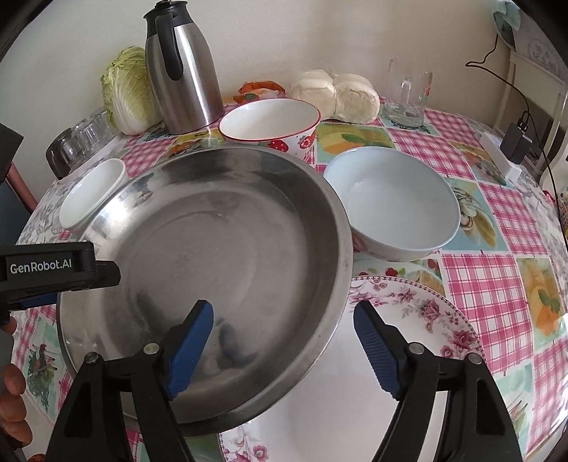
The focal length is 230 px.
Q1. How much distance separates the camera from point <128, 408>? Reply in plain English.
A1. The z-distance from the camera to point <128, 408> is 2.7 inches.

Q2. What is the distance between the camera and point <153, 206>? Reply in plain English.
A2. From the viewpoint of this photo, point <153, 206> is 7.9 inches away.

Q3. closest to cam between point <292, 158> and point <436, 156>? Reply in plain English.
A3. Comparing point <292, 158> with point <436, 156>, the nearer to the camera is point <292, 158>.

Q4. Camera-wise, point <200, 123> or point <342, 107>, which is closer? Reply in plain English.
A4. Between point <200, 123> and point <342, 107>, the one that comes first in depth is point <342, 107>.

Q5. is point <446, 170> further away than 7 inches from cam
Return a boolean.
A5. True

Q6. Estimate the true distance between point <342, 107> and point <128, 408>. Reply in plain English.
A6. distance from point <342, 107> to point <128, 408> is roughly 16.3 inches

